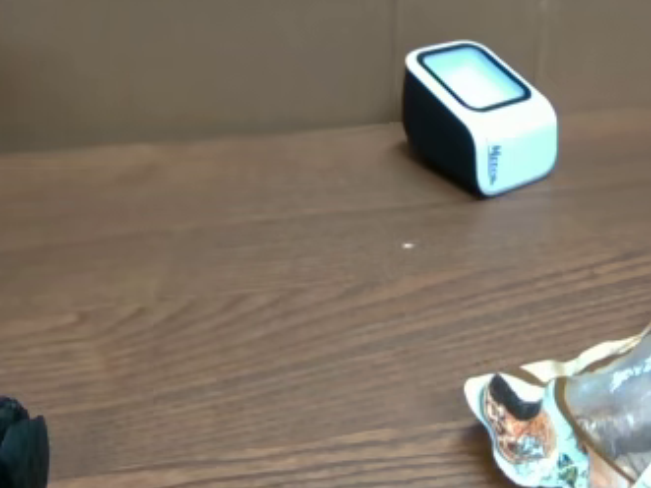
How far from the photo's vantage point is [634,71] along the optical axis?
630mm

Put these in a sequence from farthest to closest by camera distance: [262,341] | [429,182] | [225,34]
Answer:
1. [225,34]
2. [429,182]
3. [262,341]

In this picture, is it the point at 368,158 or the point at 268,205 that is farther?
the point at 368,158

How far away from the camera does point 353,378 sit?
0.341 metres

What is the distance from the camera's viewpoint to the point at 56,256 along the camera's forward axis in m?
0.449

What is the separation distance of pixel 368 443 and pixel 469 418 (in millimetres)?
52

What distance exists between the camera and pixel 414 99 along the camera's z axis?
0.513 metres

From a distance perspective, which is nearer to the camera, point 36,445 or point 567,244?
point 36,445

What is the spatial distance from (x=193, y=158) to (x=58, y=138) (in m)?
0.134

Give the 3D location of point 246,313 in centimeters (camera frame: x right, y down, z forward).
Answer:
(-4.7, 4.2, 39.0)

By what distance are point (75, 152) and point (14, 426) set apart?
546 millimetres

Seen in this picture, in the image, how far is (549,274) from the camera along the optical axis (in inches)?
16.27

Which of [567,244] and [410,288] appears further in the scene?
[567,244]

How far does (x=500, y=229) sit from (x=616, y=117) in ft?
0.871

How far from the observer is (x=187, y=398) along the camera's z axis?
0.333m

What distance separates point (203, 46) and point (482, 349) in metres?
0.373

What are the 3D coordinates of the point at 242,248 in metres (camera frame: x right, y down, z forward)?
(-0.057, 0.003, 0.449)

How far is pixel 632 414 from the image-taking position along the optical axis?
0.273 m

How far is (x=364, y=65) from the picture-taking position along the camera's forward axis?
0.595 meters

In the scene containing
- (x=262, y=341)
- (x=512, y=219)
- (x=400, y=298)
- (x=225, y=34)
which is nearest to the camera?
(x=262, y=341)

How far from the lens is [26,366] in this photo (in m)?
0.357

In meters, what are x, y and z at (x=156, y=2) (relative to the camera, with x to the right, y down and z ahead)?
(-0.146, -0.208, 0.545)

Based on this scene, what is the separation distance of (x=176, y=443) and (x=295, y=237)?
0.187 metres
